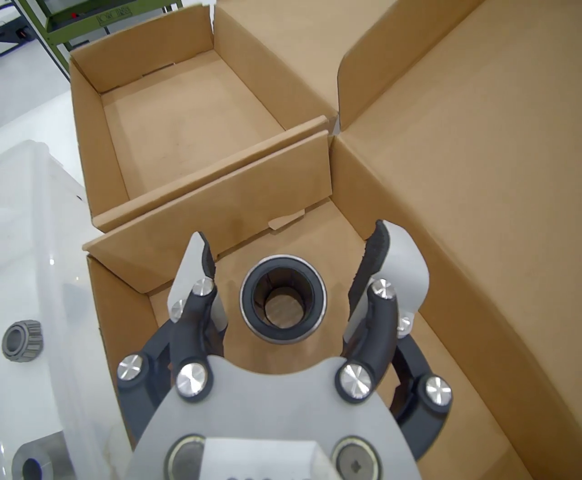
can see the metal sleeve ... yes
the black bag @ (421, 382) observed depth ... not in view
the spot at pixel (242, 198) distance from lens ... 17.6 cm
